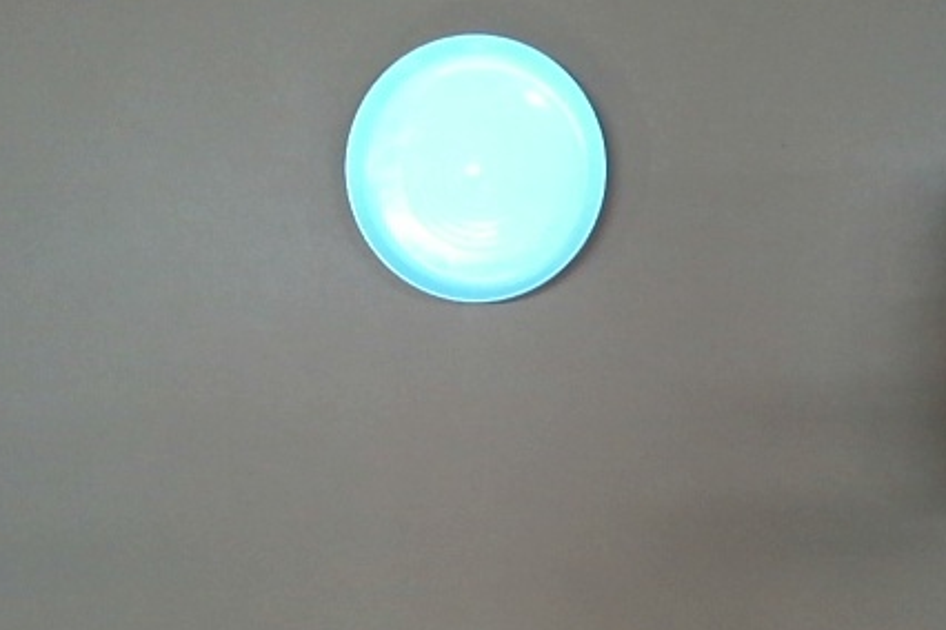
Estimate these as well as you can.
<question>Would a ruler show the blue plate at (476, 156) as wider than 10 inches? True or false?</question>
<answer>False.</answer>
